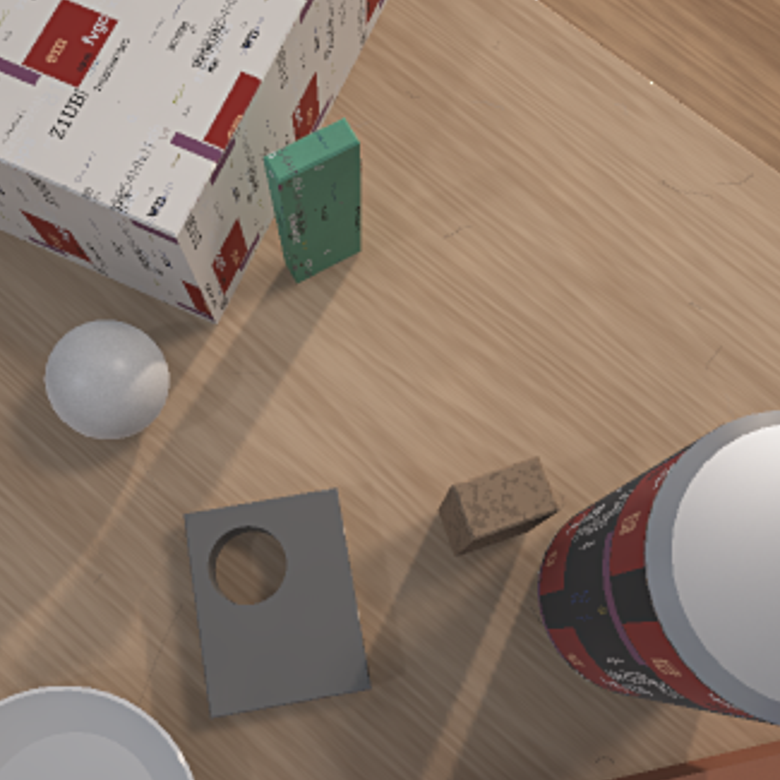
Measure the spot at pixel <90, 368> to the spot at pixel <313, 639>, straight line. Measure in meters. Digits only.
0.111
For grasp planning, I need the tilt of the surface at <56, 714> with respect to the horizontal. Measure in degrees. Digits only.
44
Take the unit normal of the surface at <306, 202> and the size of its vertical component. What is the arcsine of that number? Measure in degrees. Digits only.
0
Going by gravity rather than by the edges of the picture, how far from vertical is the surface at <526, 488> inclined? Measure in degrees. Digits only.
90
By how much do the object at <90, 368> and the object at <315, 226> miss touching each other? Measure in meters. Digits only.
0.055
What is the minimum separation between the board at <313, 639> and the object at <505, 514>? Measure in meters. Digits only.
0.033
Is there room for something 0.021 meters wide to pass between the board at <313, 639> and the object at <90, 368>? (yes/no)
yes
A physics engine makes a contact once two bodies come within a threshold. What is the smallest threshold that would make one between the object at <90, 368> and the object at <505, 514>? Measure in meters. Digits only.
0.099
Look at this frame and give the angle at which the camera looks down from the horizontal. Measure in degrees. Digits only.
73
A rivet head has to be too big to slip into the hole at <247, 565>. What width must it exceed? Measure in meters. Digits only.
0.026
